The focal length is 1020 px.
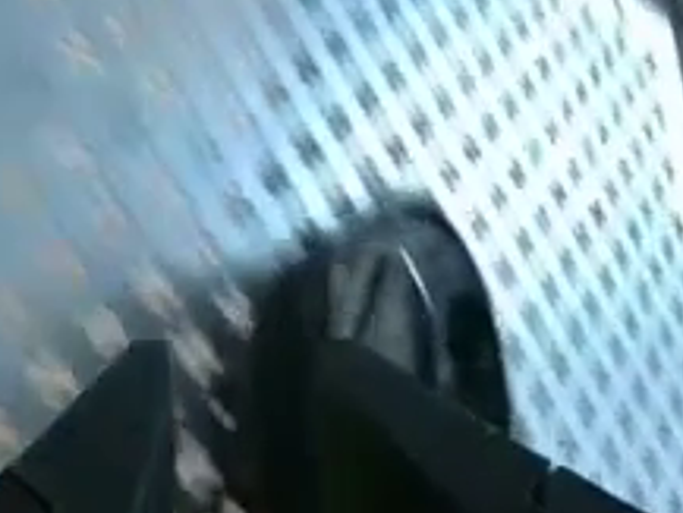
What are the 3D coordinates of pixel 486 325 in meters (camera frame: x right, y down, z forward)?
(0.023, 0.011, 0.174)

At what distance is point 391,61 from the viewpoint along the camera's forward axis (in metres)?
0.20

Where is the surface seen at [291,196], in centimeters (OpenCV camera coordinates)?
(-0.9, -1.0, 16.8)

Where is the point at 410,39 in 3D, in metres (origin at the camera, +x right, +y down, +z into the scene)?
(0.013, -0.043, 0.208)

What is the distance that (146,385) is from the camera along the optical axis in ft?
0.29

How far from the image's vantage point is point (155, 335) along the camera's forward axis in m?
0.14

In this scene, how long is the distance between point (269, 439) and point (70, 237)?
0.04 meters

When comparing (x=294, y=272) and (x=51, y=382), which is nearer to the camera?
(x=51, y=382)

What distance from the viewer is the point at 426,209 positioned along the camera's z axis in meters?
0.20

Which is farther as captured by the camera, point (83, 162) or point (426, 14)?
point (426, 14)

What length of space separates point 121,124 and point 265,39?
0.128 ft

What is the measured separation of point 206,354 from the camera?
0.14m

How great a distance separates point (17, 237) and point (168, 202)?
0.03 meters

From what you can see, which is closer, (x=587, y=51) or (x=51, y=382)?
(x=51, y=382)

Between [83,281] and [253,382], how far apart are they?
0.03 m

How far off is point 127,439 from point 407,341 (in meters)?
0.08

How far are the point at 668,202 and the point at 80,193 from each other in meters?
0.18

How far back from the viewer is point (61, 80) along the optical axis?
0.451ft

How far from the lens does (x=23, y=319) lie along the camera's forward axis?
0.12 m

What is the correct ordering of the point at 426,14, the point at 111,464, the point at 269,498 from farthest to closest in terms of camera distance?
the point at 426,14 > the point at 269,498 > the point at 111,464

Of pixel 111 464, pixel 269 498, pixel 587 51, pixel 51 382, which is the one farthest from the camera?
pixel 587 51

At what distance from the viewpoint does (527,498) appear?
2.92 inches

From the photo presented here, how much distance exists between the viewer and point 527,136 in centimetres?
23.3
